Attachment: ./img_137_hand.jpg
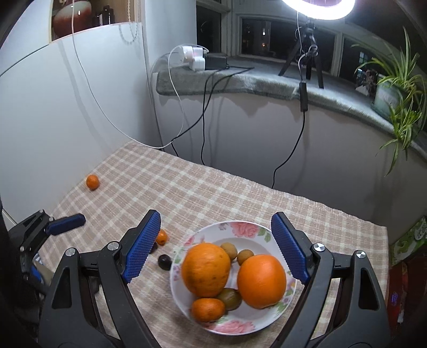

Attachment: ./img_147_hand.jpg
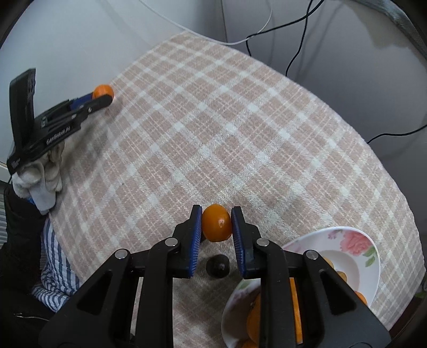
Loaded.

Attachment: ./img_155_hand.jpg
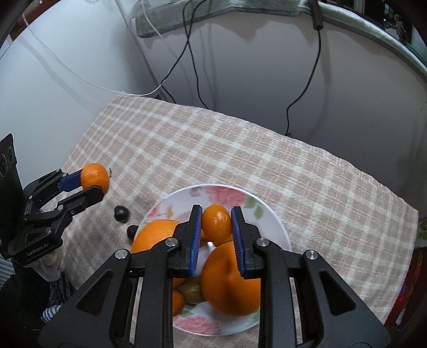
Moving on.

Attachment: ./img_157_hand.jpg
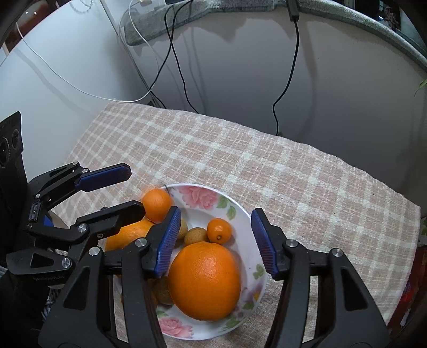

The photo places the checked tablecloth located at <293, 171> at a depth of 20 cm.
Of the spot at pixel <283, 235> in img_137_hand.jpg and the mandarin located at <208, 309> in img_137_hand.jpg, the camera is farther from the mandarin located at <208, 309> in img_137_hand.jpg.
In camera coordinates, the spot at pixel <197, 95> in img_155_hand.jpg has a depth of 49 cm.
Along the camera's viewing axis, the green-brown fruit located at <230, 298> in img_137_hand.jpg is 16 cm out.
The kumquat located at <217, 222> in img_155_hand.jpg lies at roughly 12 cm from the camera.
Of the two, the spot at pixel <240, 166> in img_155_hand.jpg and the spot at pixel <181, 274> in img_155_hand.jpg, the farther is the spot at pixel <240, 166> in img_155_hand.jpg.
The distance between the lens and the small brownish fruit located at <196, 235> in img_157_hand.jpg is 16 cm.
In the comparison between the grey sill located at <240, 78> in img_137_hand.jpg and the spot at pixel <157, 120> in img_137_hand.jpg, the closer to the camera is the grey sill located at <240, 78> in img_137_hand.jpg.
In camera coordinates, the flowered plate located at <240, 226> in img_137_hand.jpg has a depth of 25 cm.
